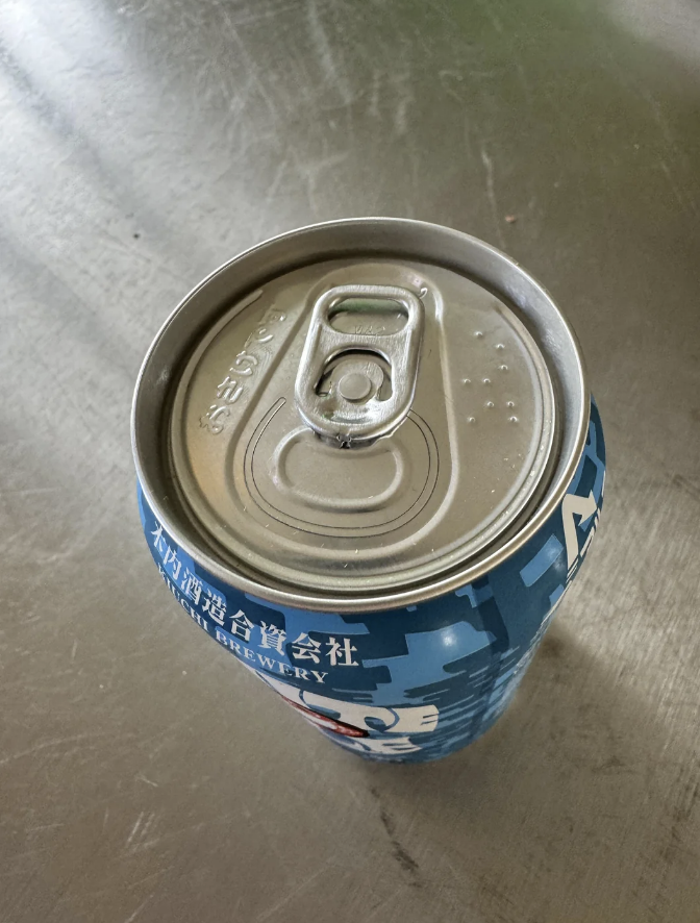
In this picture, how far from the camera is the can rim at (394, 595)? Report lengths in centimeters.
16 cm or so.
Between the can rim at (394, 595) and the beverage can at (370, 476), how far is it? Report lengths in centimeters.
Straight line: 2 cm.
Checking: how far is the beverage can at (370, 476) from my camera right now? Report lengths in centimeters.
Depth: 17 cm.
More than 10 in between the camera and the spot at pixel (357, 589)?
no
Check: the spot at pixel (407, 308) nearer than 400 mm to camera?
yes
